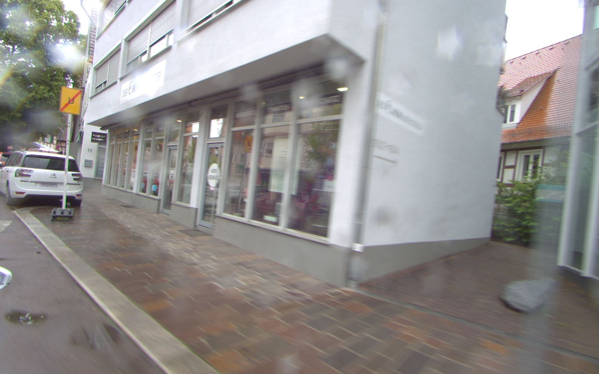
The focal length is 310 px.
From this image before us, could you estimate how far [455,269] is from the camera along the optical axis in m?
6.70

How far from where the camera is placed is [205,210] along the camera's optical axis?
842cm

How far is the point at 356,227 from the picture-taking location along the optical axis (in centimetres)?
487

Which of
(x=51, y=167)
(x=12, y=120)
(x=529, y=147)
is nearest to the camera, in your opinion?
(x=51, y=167)

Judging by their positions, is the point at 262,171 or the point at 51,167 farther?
the point at 51,167

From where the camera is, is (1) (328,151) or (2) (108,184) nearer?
(1) (328,151)

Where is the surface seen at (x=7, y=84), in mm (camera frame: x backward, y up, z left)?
(-18775, 6516, 17917)

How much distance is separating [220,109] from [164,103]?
1.76 meters

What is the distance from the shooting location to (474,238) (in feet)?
31.5

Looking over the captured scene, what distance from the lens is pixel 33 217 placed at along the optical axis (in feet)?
25.0

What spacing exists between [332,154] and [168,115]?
275 inches

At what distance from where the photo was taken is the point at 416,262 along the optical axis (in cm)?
656

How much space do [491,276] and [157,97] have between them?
9081 millimetres

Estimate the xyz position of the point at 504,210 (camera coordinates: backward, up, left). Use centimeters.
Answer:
(-1256, -58, -831)

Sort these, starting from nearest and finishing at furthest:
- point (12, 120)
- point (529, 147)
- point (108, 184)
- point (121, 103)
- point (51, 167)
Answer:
point (51, 167), point (121, 103), point (529, 147), point (108, 184), point (12, 120)

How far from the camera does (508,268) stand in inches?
289

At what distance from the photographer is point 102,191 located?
612 inches

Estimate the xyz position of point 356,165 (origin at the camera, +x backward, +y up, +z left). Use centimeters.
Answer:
(-476, 44, -85)

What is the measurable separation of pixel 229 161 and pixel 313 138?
3.70m

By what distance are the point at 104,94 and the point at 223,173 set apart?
347 inches

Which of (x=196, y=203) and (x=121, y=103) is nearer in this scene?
(x=196, y=203)

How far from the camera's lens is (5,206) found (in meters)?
8.89

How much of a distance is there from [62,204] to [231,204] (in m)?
6.36
